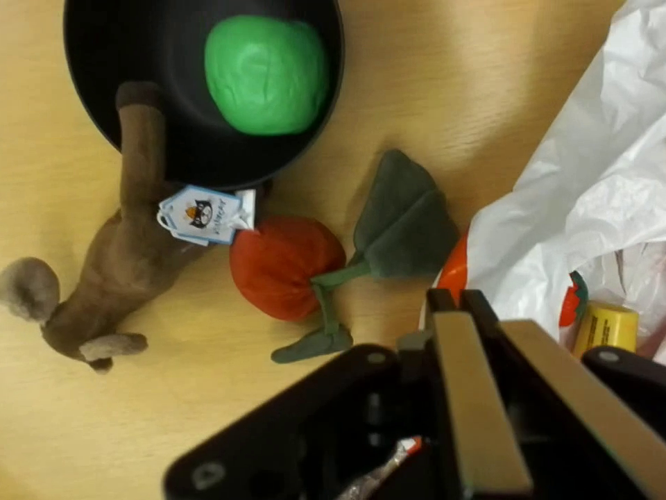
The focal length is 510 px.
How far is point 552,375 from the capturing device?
0.344 ft

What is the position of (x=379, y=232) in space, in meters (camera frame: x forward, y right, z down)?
(0.366, 0.034, -0.013)

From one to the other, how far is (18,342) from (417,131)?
1.260 ft

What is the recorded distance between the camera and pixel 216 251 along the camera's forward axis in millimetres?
418

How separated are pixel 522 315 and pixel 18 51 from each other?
40.2 cm

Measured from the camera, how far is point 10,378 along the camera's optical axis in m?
0.469

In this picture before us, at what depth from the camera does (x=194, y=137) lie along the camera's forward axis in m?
0.381

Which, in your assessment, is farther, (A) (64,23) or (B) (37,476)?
(B) (37,476)

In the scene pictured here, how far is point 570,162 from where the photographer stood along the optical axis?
11.33 inches

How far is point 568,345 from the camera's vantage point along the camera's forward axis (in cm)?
39.5

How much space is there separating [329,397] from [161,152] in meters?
0.260

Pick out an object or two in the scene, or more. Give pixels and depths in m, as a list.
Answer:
- yellow container (608, 326): 0.367 m
- red plush (286, 268): 0.349 m
- crumpled white plastic bag (543, 230): 0.271 m

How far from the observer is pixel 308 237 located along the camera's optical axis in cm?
35.5

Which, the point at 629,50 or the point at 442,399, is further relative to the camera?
the point at 629,50

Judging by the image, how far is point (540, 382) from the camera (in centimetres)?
10.5

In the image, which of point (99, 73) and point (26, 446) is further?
point (26, 446)

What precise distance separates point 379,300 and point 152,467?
265 mm

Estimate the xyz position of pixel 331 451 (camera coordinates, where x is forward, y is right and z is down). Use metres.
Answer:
(0.103, 0.000, 0.041)
